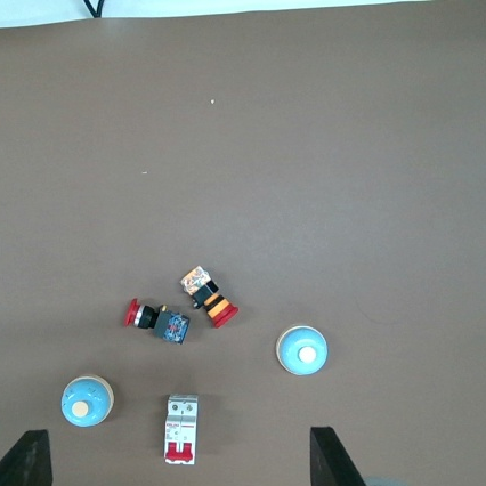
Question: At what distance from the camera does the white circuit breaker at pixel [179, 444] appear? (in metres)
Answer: 0.511

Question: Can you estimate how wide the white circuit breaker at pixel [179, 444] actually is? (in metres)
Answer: 0.035

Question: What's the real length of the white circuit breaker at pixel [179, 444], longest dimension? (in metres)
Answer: 0.079

